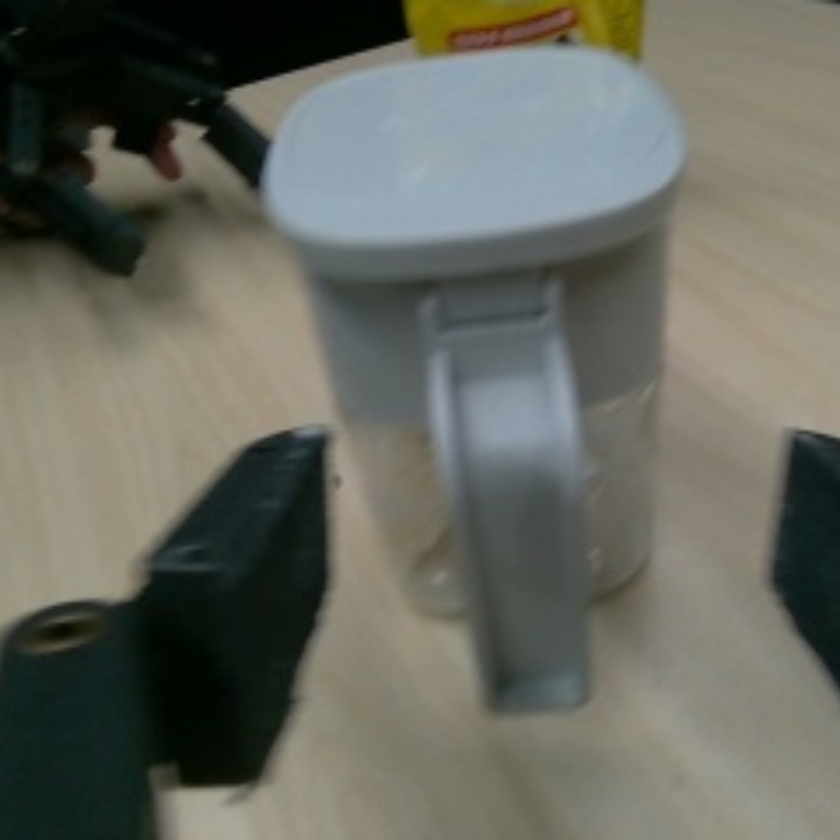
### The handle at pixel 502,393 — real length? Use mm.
About 81 mm.

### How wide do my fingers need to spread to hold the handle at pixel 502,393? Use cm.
It's about 2.1 cm across.

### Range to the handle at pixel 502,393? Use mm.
The handle at pixel 502,393 sits about 132 mm away.

